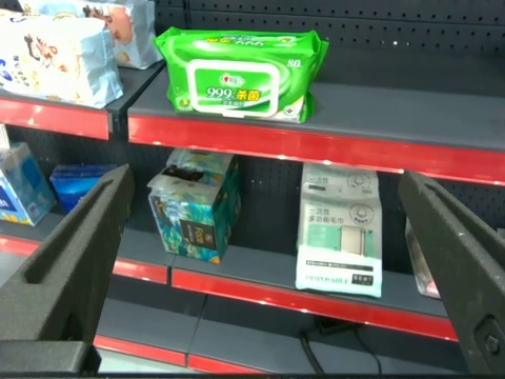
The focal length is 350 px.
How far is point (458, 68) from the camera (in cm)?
57.8
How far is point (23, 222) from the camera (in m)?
0.791
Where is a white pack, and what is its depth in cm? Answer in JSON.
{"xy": [340, 227], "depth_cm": 71.1}
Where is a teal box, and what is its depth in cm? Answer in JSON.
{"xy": [196, 200], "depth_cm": 63.2}
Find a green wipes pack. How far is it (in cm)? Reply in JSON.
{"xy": [242, 73], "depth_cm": 41.5}
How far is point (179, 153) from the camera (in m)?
0.753
